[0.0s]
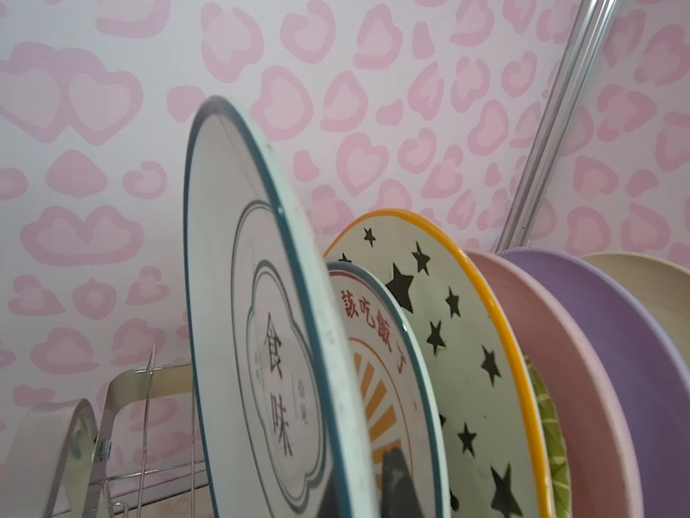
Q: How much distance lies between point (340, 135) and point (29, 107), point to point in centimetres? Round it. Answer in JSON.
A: {"result_cm": 30}
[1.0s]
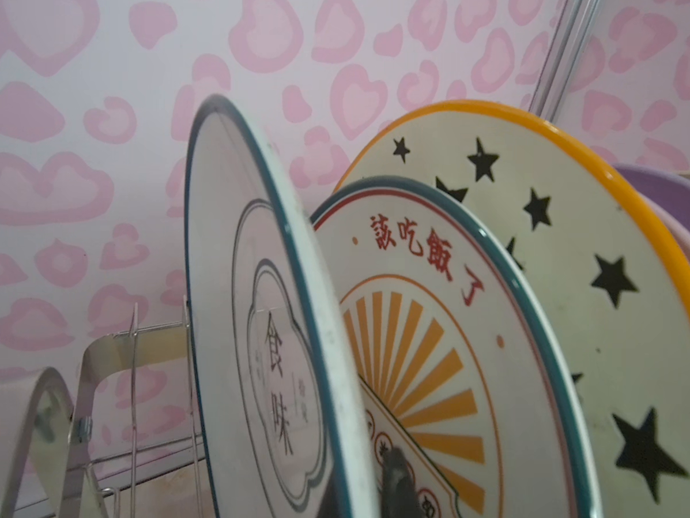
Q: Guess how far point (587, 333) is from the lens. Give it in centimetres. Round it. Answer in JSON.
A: {"result_cm": 11}
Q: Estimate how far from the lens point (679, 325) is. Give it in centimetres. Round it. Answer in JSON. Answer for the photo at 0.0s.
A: {"result_cm": 25}
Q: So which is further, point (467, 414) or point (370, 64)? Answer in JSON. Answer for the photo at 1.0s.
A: {"result": "point (370, 64)"}
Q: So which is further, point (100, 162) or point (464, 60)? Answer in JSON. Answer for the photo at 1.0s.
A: {"result": "point (464, 60)"}
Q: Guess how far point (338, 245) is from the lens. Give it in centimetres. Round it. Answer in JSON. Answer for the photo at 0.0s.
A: {"result_cm": 25}
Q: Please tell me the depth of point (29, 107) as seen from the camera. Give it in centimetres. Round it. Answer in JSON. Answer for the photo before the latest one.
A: {"result_cm": 35}
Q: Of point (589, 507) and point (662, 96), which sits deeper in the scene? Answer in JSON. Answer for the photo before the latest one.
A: {"result": "point (662, 96)"}
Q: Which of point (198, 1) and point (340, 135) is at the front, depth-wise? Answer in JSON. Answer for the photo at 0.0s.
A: {"result": "point (198, 1)"}
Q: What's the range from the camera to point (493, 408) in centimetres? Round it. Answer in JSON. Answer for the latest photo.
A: {"result_cm": 11}
